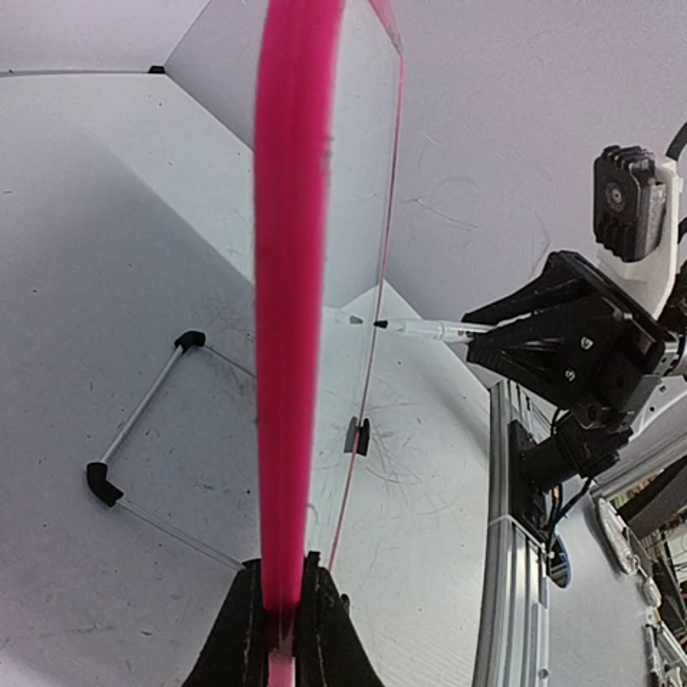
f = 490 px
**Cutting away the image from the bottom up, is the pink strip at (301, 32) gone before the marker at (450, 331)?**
no

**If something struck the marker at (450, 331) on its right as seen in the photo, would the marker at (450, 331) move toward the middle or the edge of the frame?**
the middle

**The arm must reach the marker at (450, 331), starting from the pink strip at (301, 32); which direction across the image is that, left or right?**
right

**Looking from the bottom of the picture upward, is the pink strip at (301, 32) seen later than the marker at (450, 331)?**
yes

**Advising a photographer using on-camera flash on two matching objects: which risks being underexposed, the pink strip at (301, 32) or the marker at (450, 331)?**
the marker

